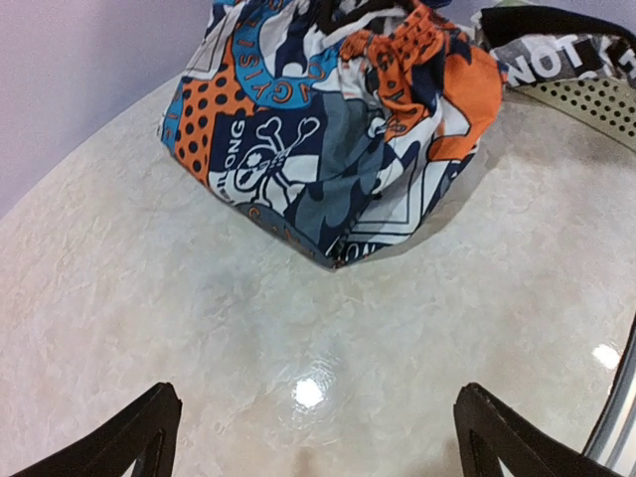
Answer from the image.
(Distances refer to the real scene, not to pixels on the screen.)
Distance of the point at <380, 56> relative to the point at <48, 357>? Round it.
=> Best guess: 41 cm.
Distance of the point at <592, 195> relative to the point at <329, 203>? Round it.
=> Best guess: 28 cm.
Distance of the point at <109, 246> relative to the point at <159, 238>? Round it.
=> Best guess: 7 cm.
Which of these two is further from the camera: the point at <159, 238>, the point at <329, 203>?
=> The point at <159, 238> is deeper.
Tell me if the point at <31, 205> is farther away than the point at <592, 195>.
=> yes
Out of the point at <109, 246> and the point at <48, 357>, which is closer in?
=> The point at <48, 357> is closer.
